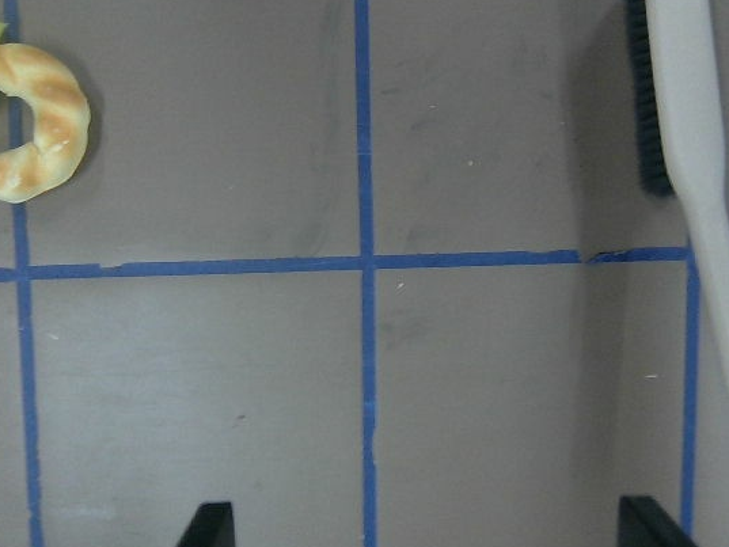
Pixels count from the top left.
Depth estimate for the surface at (407, 137), please. Use cm. -> 44.7 cm
Depth estimate for the surface at (251, 211), please. Use cm. -> 45.0 cm
Depth estimate for the surface at (129, 268), please. Use cm. -> 45.2 cm
Depth estimate for the surface at (135, 78), please. Use cm. -> 44.5 cm
Depth estimate for the surface at (694, 428), please. Use cm. -> 46.1 cm
Depth estimate for the surface at (117, 329), please. Use cm. -> 45.5 cm
